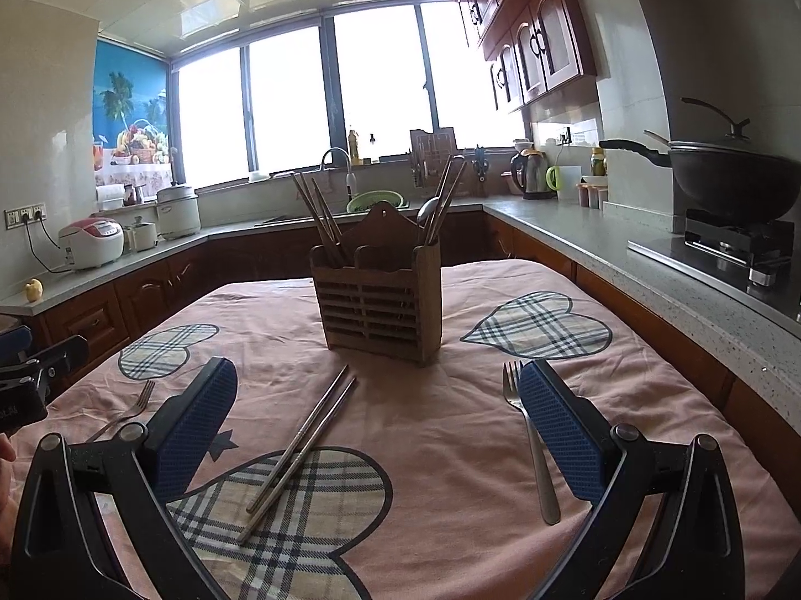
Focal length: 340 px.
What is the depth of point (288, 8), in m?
1.777
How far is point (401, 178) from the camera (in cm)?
193.7
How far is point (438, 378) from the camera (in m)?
0.324
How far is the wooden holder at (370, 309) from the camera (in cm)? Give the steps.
True span ~ 14.5 cm
Edge pixels: (319, 307), (440, 305)
Span in the image = sqrt((440 - 319)**2 + (307 - 305)**2) = 121 px
Distance = focal length * true span / span in the image = 340 * 14.5 / 121 = 40.7 cm
